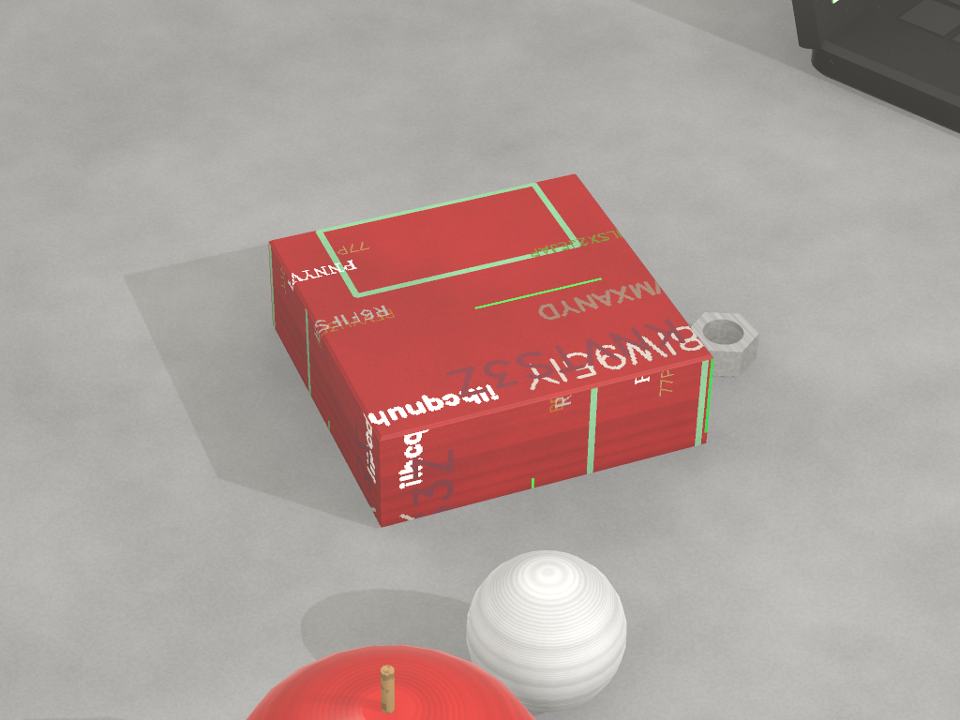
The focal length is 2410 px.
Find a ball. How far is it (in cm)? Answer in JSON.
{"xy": [547, 629], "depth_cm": 50.8}
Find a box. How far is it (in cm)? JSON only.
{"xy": [487, 347], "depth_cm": 58.5}
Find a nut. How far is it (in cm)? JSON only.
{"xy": [727, 341], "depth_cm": 63.2}
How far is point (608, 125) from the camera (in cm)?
71.4
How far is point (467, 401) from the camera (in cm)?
56.9
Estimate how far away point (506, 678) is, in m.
0.514
